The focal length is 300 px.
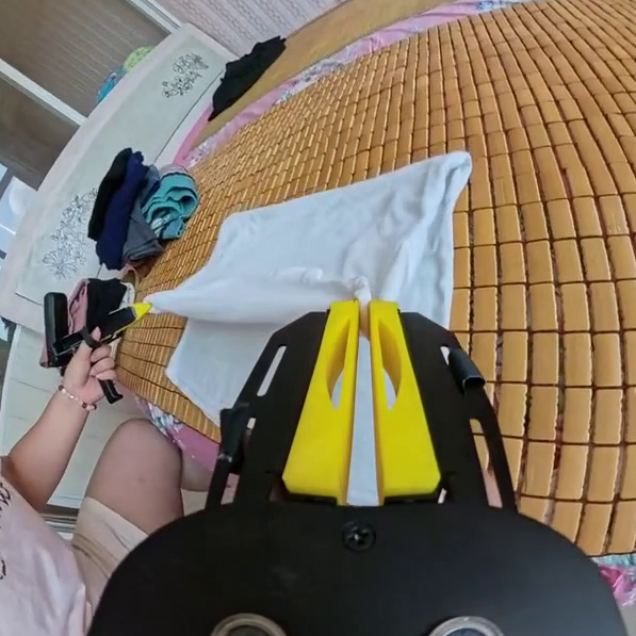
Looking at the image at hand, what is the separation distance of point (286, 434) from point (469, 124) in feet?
1.260

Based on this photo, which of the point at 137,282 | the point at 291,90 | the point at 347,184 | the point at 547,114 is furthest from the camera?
the point at 137,282

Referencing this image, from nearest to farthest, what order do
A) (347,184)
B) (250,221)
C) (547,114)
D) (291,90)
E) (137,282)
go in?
(547,114) → (347,184) → (250,221) → (291,90) → (137,282)

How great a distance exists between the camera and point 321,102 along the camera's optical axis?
0.552 m

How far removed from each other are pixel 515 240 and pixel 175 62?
6.379 ft

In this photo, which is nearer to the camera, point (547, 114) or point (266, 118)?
point (547, 114)

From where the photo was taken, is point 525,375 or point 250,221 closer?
point 525,375

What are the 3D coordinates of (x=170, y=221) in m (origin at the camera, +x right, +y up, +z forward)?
(-0.430, 0.269, 0.785)

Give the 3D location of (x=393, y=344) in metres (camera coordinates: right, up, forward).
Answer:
(0.024, -0.009, 0.094)

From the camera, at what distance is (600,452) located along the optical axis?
0.129 meters

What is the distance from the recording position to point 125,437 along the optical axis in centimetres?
51.8

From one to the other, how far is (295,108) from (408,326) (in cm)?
75.4

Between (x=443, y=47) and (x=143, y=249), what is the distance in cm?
87.5

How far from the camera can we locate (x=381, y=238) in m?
0.299

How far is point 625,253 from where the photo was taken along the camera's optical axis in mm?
145

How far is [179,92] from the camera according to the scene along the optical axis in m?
1.245

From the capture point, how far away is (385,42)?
1.648 ft

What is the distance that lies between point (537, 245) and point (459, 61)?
37.1 cm

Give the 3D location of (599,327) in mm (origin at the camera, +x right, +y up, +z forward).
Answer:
(198, -10, 151)

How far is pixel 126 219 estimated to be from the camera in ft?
2.381

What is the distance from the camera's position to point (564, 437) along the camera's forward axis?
0.492 ft

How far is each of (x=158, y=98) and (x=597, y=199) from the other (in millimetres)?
1807

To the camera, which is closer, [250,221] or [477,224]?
[477,224]
